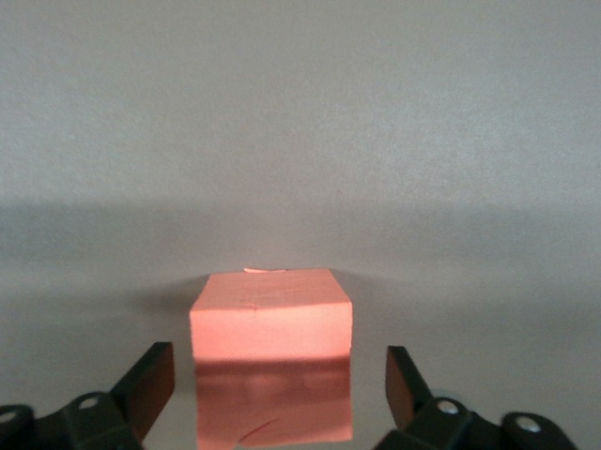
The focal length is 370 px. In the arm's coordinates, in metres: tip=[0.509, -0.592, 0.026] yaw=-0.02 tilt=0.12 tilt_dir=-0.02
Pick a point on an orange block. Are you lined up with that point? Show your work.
Orange block: at (270, 323)
Spot straight below the gripper: (280, 366)
Gap right in the image ≈ -0.005 m
Gap up in the image ≈ 0.029 m
Image right, in the arm's axes = (cos(yaw), sin(yaw)) = (cos(-0.02), sin(-0.02)) = (1.000, -0.020)
Image up, in the arm's axes = (-sin(yaw), cos(yaw)) = (0.020, 1.000)
Move = gap right × image right + gap up × image up = -0.005 × (1.000, -0.020) + 0.029 × (0.020, 1.000) = (-0.004, 0.029) m
Goal = tip + move = (0.509, -0.592) + (-0.004, 0.029) = (0.505, -0.563) m
Distance to move = √((-0.004)² + 0.029²) = 0.029 m
Lined up (within 0.02 m)? 0.029 ≥ 0.02, so no
